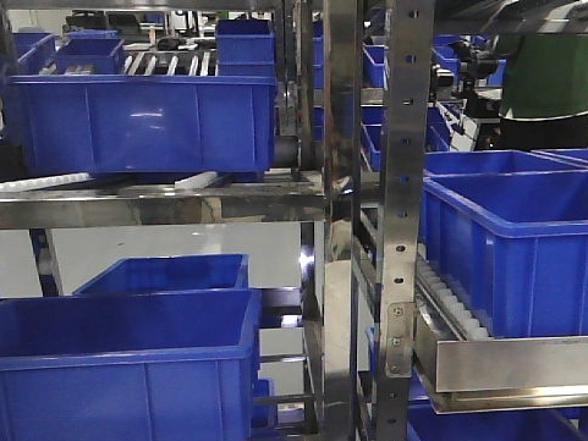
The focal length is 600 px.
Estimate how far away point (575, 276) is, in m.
0.761
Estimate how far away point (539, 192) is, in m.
1.175
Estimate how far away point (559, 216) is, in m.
1.196
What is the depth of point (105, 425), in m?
0.866
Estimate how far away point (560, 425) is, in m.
1.308
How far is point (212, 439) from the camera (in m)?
0.880
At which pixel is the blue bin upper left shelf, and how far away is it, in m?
(62, 123), 1.102 m
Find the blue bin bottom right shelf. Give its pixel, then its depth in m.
(547, 434), 1.359 m
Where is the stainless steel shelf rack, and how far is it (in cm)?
(382, 360), 90.2 cm
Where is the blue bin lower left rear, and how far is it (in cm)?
(187, 273), 158.4 cm
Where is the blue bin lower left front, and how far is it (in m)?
(42, 380), 0.841 m
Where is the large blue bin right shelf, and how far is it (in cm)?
(527, 253), 73.8 cm
